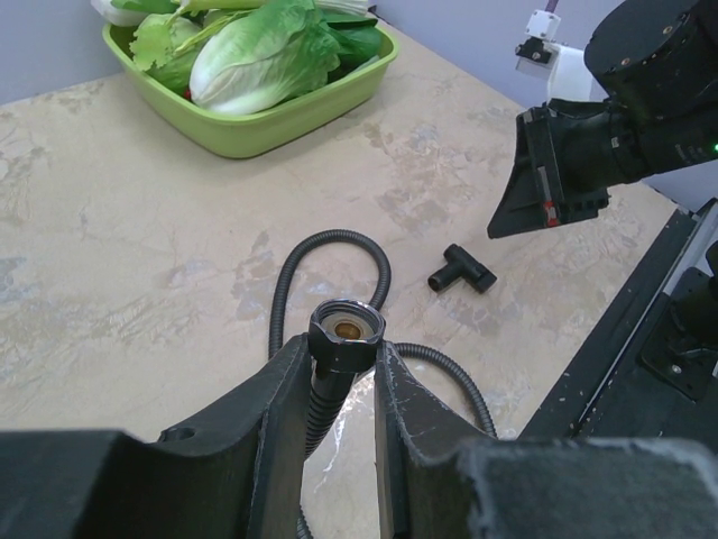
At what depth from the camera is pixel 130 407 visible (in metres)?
0.36

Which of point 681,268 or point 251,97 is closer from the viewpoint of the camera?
point 251,97

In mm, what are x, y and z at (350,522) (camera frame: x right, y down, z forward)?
(-12, 195, 340)

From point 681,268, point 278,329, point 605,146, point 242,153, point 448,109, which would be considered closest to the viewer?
point 605,146

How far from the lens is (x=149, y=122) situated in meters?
0.57

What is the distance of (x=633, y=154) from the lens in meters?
0.31

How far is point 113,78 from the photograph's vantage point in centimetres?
61.3

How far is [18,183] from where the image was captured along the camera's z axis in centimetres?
47.6

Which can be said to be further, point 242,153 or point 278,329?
point 242,153

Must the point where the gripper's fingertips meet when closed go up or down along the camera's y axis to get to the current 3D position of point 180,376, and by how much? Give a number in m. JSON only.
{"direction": "down", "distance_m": 0.067}

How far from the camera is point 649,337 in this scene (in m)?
0.49

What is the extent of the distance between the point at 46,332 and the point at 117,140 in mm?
269

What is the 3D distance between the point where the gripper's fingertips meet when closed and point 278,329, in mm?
280

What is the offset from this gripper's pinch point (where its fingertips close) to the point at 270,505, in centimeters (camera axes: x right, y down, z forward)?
(-0.9, 1.8, -6.9)

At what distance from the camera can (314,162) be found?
1.904ft

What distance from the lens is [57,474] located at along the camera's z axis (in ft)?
0.10

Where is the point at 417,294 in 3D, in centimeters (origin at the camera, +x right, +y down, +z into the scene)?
(5.7, 2.4, 48.2)

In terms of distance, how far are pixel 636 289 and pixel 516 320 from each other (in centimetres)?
18.8

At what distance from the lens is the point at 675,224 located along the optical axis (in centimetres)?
64.4

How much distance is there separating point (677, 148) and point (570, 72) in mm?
110

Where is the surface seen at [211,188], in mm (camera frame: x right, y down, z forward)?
(-185, -102, 522)

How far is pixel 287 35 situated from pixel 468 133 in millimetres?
337

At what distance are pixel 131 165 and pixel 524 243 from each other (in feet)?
1.62

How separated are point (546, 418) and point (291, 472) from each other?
389 millimetres

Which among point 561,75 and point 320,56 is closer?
point 561,75

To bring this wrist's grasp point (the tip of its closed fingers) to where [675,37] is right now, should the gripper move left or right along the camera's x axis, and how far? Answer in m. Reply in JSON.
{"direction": "right", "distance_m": 0.171}

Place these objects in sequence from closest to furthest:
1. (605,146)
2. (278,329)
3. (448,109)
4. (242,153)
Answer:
(605,146) < (278,329) < (242,153) < (448,109)
